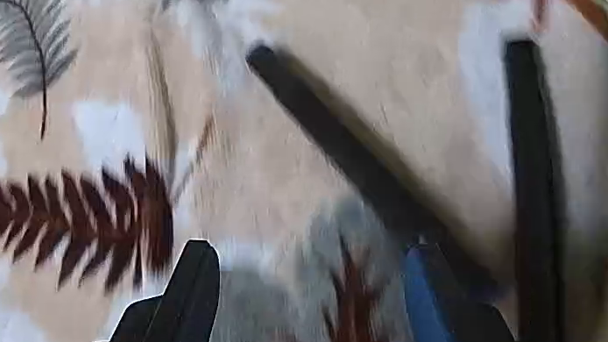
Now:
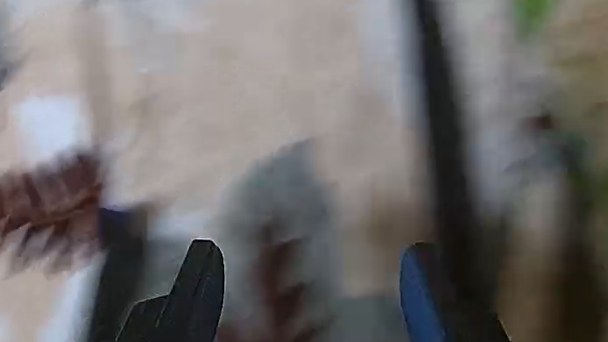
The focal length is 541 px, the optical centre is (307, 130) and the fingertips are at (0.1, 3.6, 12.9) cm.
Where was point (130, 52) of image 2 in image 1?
[200, 63]
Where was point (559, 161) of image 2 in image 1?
out of view
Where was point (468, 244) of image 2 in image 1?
[554, 307]
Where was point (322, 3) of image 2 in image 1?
[416, 37]
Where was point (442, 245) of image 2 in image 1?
[520, 296]
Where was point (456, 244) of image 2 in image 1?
[544, 302]
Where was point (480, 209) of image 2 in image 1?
[567, 271]
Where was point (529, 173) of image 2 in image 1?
out of view
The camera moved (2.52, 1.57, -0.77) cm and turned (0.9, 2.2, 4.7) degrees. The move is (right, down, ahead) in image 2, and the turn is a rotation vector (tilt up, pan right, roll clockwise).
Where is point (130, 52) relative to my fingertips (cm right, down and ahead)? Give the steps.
Same point in image 1: (200, 63)
Lens distortion: too large to triangulate
Depth by eye ≈ 25.1 cm
Right of the camera ≈ -8.6 cm
Down from the camera ≈ -3.8 cm
Offset = (right, down, depth) - fingertips = (-8.6, -3.8, 25.1) - (0.1, 3.6, 12.9) = (-8.7, -7.4, 12.2) cm
Between the fingers? no
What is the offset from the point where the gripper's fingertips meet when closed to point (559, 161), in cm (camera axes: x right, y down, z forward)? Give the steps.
Same point in image 1: out of view, so can't triangulate
Depth by eye ≈ 13.9 cm
Right of the camera ≈ 7.0 cm
Down from the camera ≈ 0.9 cm
Offset = (right, down, depth) - fingertips = (7.0, 0.9, 13.9) - (0.1, 3.6, 12.9) = (6.9, -2.7, 1.0) cm
Between the fingers? no
